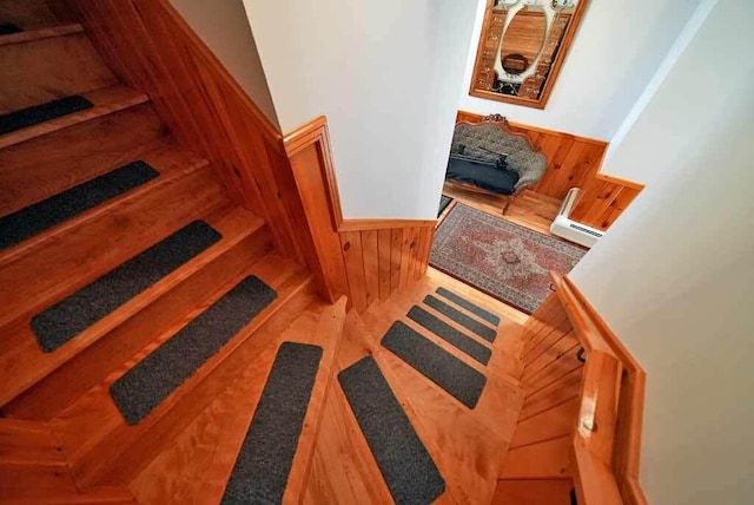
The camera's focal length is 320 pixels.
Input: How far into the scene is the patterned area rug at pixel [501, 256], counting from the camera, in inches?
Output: 118.6 inches
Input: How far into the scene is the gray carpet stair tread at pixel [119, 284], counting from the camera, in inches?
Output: 40.3 inches
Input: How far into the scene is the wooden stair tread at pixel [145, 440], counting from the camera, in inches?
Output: 37.5 inches
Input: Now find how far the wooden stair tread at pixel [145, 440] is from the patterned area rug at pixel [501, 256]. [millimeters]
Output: 2826 millimeters
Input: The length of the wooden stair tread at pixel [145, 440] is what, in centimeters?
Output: 91.6 centimeters
